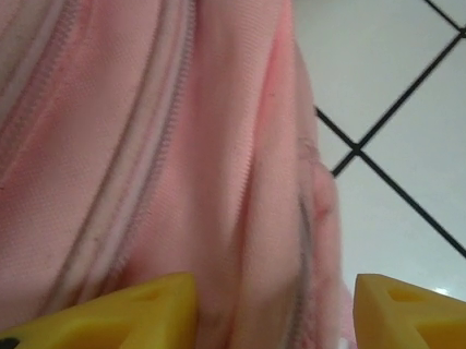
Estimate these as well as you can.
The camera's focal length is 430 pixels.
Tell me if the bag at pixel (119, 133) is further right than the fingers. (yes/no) No.
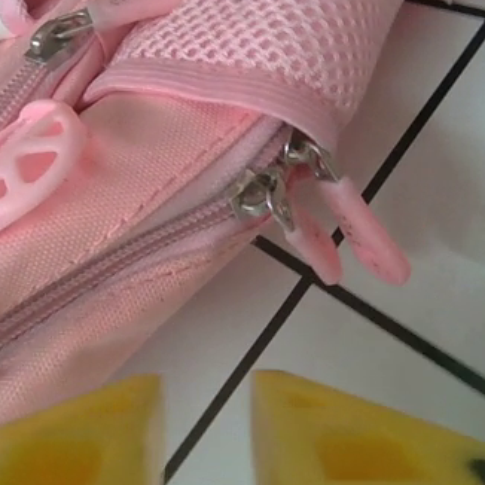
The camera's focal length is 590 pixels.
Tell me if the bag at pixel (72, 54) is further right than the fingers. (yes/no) No.
